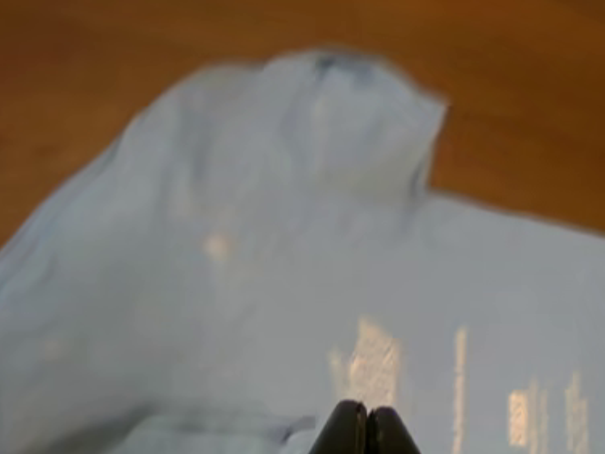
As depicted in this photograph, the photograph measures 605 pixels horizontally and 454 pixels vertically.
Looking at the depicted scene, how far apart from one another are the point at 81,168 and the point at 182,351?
0.439 feet

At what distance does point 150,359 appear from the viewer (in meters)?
0.340

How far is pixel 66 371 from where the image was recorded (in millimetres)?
325

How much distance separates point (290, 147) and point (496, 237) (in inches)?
7.62

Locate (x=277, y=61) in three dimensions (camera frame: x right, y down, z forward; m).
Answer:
(-0.018, -0.127, 0.412)

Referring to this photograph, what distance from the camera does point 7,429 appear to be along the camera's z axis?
311mm

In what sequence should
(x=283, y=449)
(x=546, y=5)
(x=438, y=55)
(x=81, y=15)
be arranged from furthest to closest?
(x=546, y=5) → (x=438, y=55) → (x=81, y=15) → (x=283, y=449)

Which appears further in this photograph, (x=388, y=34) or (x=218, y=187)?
(x=388, y=34)

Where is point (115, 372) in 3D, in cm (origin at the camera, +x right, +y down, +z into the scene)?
(-11.3, 8.9, 33.2)

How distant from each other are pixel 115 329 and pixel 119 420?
0.055 metres

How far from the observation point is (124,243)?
1.149ft

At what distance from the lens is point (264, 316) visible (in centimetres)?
36.6

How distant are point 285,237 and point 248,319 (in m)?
0.064

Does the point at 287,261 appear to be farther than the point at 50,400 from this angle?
Yes

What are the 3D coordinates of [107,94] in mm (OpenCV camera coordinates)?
(-128, -88, 368)

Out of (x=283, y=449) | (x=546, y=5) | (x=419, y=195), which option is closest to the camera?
(x=283, y=449)

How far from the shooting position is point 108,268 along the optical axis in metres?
0.345

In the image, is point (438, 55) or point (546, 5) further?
point (546, 5)

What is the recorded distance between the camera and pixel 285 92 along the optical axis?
0.407 meters

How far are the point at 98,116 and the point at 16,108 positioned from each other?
46 mm

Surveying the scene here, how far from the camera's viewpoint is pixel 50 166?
1.143 feet

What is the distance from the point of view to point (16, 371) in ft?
1.044

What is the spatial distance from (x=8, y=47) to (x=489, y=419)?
1.410ft
